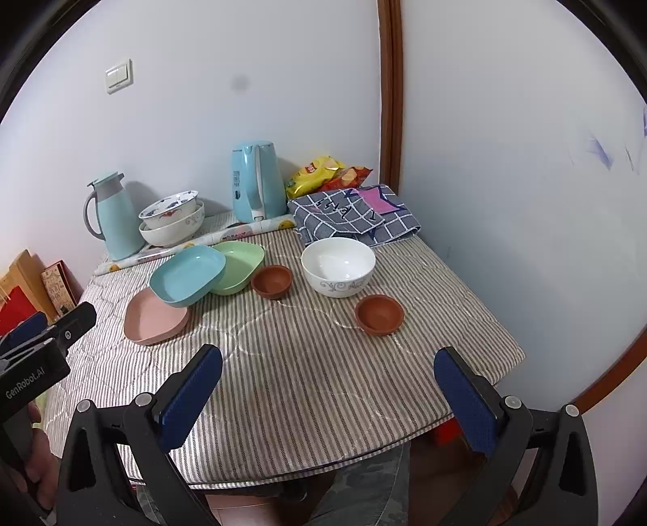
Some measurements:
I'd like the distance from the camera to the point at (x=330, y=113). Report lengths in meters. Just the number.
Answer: 0.641
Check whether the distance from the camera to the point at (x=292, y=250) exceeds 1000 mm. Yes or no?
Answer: No.
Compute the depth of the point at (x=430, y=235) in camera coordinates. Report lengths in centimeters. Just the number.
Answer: 70.6
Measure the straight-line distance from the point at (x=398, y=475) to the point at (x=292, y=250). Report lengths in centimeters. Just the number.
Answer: 48.1
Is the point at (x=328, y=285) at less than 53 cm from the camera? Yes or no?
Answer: Yes.
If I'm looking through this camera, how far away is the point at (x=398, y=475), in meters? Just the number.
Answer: 0.284
